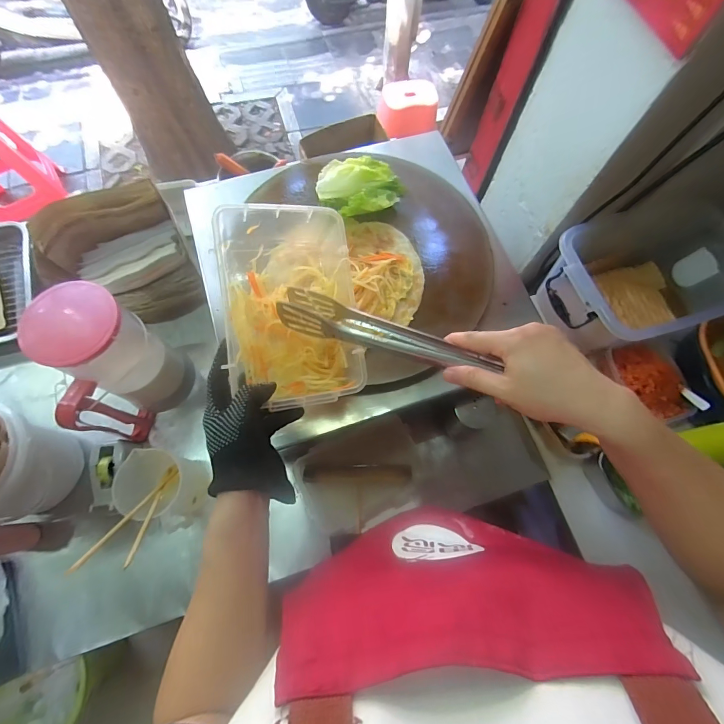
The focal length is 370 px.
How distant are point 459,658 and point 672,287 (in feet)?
2.813

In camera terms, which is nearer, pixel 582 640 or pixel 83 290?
pixel 582 640

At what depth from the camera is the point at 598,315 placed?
59.6 centimetres

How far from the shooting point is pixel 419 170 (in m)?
0.602

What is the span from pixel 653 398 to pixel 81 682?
1510 millimetres

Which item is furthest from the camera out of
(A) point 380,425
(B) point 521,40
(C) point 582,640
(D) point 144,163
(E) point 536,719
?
(D) point 144,163

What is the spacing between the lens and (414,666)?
0.671ft

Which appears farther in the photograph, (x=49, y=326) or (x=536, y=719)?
(x=49, y=326)

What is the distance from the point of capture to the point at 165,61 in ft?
5.438

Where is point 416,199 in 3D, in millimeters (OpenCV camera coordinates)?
(89, -265, 606)

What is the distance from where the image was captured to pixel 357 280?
0.514 m

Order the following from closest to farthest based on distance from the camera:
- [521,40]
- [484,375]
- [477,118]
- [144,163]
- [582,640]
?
[582,640]
[484,375]
[521,40]
[477,118]
[144,163]

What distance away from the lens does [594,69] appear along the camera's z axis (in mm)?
530

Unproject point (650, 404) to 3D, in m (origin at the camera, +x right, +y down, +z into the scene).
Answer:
(0.517, 0.075, 0.665)

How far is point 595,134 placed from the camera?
0.551m

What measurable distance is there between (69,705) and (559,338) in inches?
56.96

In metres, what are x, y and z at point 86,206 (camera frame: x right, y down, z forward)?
(-0.396, -0.224, 0.534)

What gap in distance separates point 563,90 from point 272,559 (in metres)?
0.875

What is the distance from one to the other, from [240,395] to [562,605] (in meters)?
0.283

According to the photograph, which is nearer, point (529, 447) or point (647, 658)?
point (647, 658)

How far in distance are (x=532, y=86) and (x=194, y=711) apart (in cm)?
96.0

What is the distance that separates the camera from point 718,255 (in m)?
0.680

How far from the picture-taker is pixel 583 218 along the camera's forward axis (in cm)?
64.0
